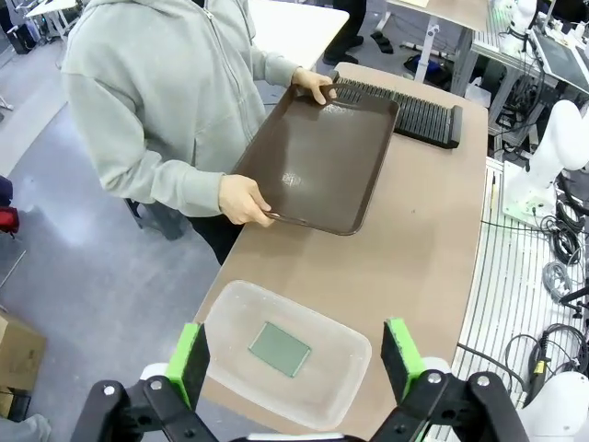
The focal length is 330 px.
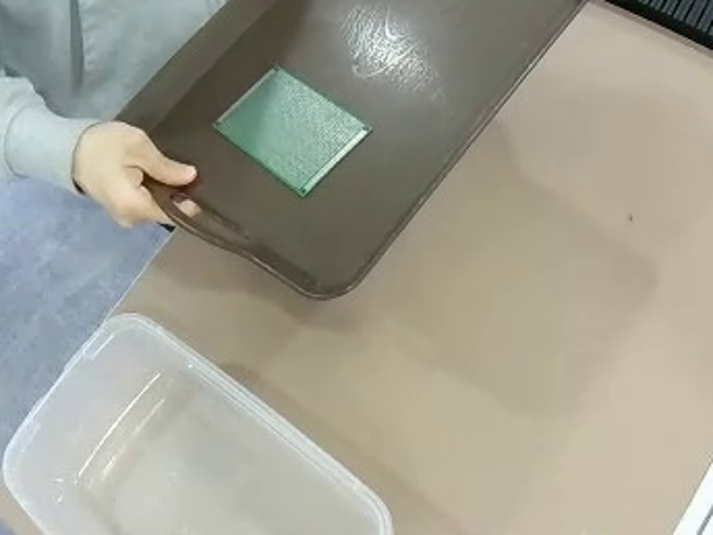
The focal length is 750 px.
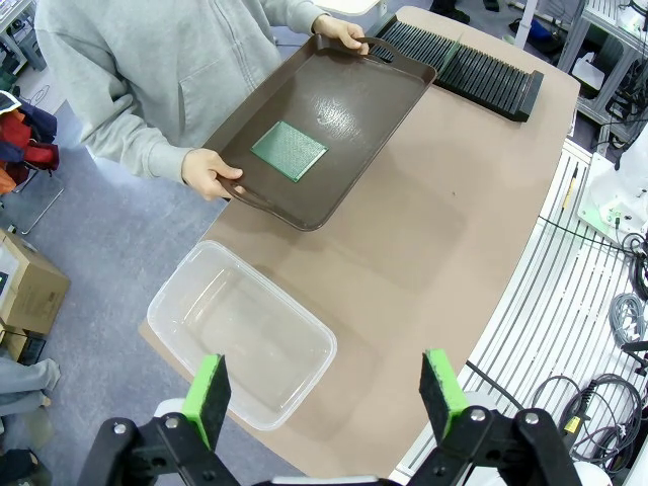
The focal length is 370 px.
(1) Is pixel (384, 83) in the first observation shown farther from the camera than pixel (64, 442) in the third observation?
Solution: No
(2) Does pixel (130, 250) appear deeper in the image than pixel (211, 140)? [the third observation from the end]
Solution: Yes
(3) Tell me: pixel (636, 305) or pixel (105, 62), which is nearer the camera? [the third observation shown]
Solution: pixel (105, 62)
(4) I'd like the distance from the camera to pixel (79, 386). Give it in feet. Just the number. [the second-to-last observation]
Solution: 2.2
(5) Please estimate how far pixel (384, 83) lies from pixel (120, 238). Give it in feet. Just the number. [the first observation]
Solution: 5.5
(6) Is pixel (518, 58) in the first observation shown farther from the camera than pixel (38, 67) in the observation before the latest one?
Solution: Yes
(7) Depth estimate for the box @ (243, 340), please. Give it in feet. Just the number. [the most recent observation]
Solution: 2.3
